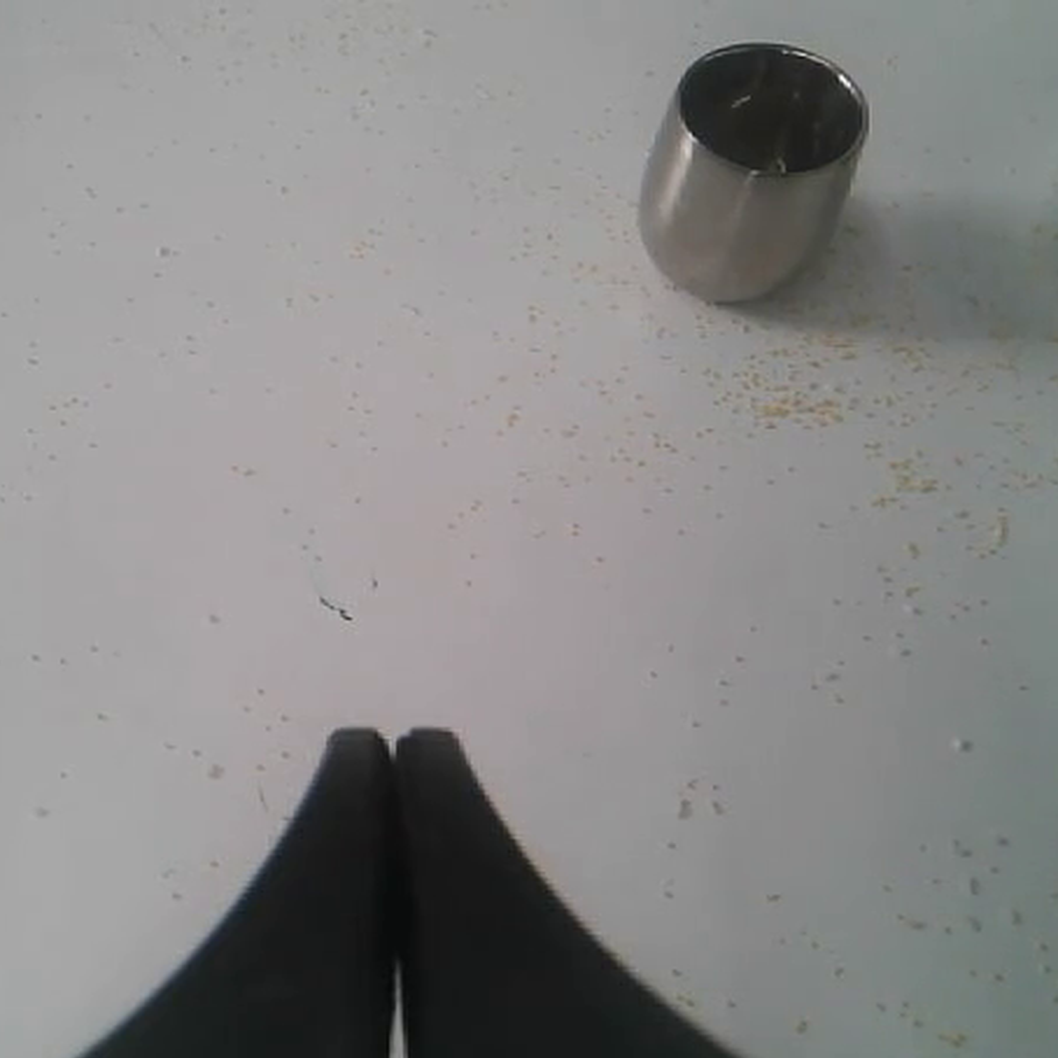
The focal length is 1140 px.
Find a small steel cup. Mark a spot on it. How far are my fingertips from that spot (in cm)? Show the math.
Where the fingertips would meet: at (389, 813), depth: about 12.0 cm
Small steel cup: at (746, 180), depth: about 39.2 cm
Forward = object depth - fingertip depth = 39.2 - 12.0 = 27.2 cm
Right of the fingertips: about 12.5 cm
Down from the fingertips: about -14.3 cm
Straight-line distance = sqrt(forward^2 + right^2 + down^2) = sqrt(27.2^2 + 12.5^2 + (-14.3)^2) = 33.2 cm
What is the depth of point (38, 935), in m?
0.347
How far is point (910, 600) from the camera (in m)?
0.394
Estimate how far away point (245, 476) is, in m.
0.426
